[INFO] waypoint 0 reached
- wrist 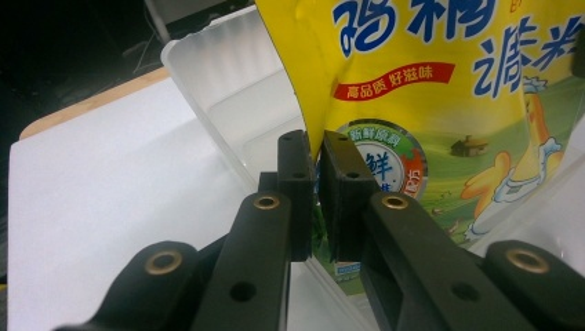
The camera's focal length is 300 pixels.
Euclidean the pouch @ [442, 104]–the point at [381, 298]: 0.065 m.
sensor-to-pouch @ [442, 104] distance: 0.097 m.
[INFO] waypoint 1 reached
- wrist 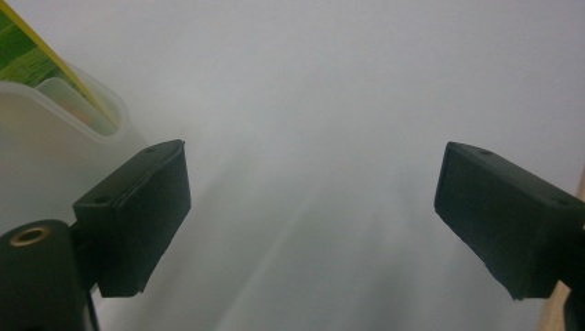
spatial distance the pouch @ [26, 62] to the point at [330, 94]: 0.132 m.
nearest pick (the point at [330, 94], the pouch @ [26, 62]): The pouch @ [26, 62].
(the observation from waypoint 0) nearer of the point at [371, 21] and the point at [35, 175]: The point at [371, 21].
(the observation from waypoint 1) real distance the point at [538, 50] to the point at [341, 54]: 0.107 m.
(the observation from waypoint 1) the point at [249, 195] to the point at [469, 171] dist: 0.094 m.
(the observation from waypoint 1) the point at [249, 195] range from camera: 0.144 m.
